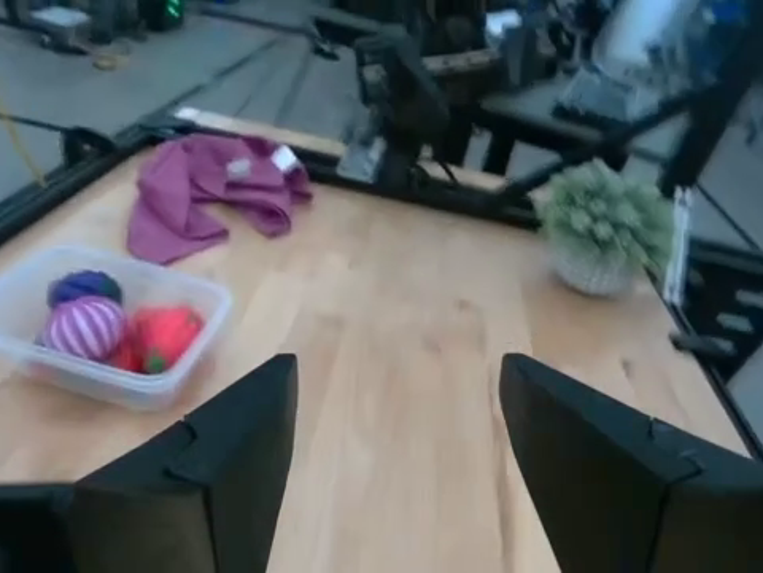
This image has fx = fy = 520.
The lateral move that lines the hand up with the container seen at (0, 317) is eleven inches to the left.
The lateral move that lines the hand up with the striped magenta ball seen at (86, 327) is eight inches to the left.
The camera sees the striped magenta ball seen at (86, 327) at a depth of fourteen inches.
